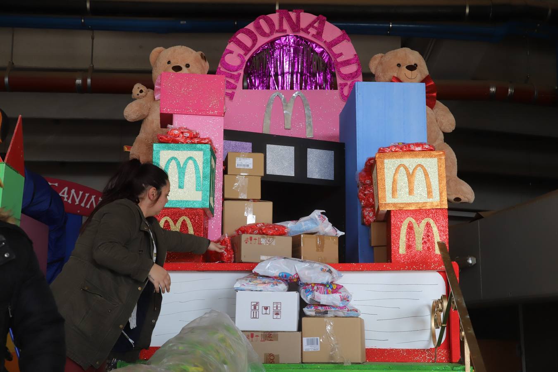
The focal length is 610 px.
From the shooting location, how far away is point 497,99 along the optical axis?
6.62 m

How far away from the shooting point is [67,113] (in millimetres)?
7133

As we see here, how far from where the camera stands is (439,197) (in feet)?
10.0

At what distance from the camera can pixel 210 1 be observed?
5516mm

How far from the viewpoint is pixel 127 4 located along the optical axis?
18.1 feet

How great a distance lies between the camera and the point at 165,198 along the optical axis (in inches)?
93.0

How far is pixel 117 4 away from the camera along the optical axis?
5496 mm

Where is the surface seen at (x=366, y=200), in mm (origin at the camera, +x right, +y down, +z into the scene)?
(489, 82, 3389)

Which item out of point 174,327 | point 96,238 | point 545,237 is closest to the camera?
point 96,238

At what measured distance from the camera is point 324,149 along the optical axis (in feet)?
13.5

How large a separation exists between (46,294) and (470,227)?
5.03 meters

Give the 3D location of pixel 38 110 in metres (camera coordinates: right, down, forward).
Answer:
(-2.82, -0.88, 7.12)

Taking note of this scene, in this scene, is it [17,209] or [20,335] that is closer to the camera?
[20,335]

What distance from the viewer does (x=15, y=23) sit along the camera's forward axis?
5762 mm

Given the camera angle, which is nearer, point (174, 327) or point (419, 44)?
point (174, 327)

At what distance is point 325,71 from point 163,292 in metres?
2.91

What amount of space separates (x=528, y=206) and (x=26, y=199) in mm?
4247

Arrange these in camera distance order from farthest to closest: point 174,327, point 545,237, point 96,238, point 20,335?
point 545,237, point 174,327, point 96,238, point 20,335

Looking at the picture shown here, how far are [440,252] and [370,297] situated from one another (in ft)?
1.30

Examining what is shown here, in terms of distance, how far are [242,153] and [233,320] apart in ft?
3.67

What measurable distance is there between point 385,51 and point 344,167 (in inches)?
126

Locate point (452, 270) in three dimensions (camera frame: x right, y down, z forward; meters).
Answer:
(0.74, 0.36, 2.59)
